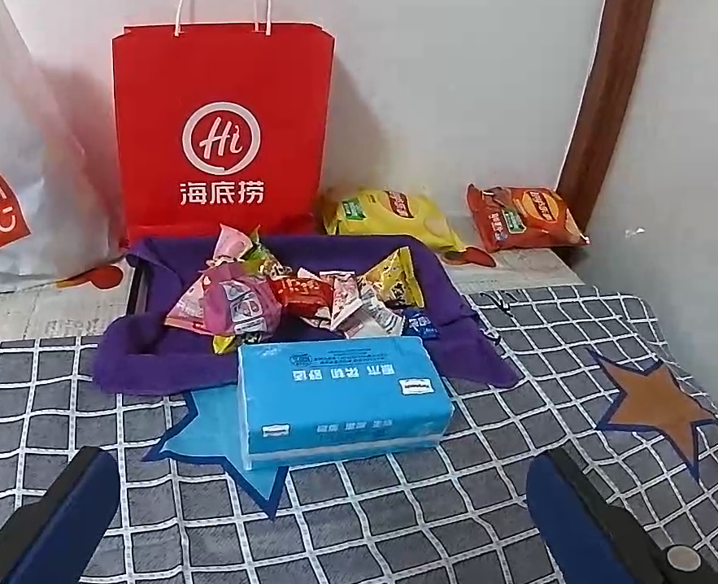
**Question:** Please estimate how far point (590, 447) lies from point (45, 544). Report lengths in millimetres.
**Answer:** 449 mm.

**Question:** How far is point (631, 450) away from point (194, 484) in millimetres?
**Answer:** 389 mm.

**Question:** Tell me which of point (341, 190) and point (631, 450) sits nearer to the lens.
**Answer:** Point (631, 450).

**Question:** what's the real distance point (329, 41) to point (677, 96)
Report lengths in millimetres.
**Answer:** 508 mm.

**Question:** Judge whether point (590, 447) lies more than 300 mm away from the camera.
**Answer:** Yes.

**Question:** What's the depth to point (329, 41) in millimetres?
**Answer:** 464 mm.

